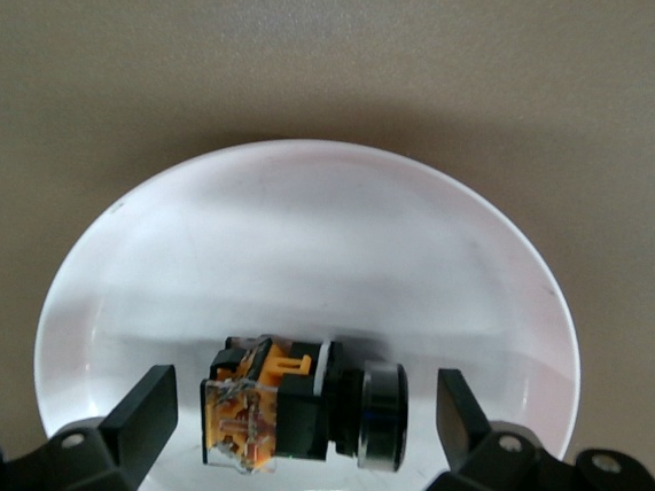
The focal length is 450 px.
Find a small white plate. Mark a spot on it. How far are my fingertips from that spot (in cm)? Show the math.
Where the fingertips would meet: pixel (310, 379), depth ≈ 16.4 cm
Small white plate: pixel (316, 241), depth ≈ 15.2 cm
Forward = object depth − fingertip depth = 15.2 − 16.4 = -1.2 cm
Right of the fingertips ≈ 0.3 cm
Down from the fingertips ≈ -5.2 cm
Straight-line distance = √(forward² + right² + down²) = √((-1.2)² + 0.3² + (-5.2)²) = 5.3 cm
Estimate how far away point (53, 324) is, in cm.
14.5
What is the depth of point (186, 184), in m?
0.138
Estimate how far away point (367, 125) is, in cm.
14.5
